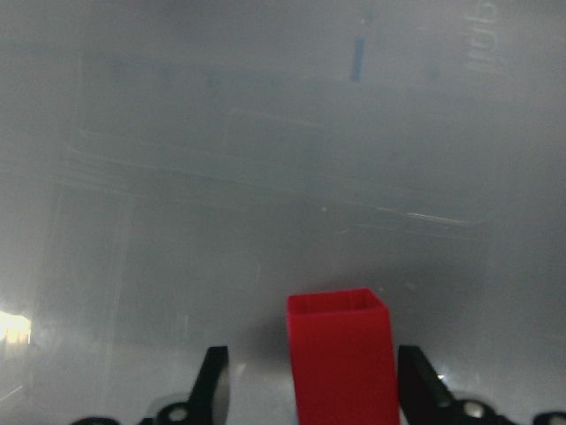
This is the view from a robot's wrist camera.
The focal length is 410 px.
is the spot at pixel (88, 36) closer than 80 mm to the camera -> nope
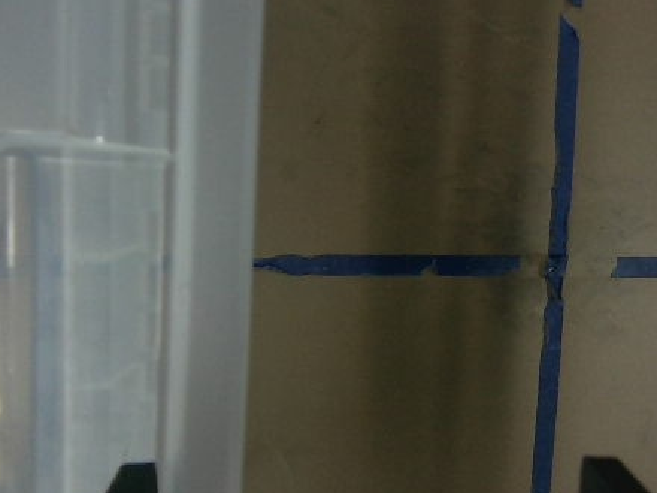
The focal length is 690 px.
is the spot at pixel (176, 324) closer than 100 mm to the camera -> nope
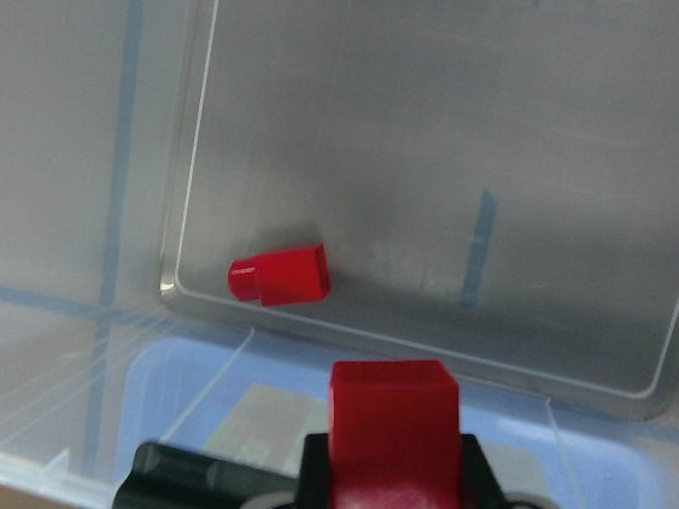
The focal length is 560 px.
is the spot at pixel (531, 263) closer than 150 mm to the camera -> nope
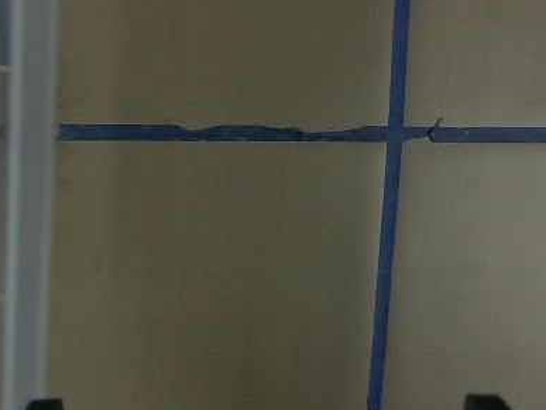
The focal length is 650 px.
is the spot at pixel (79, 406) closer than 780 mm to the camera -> yep
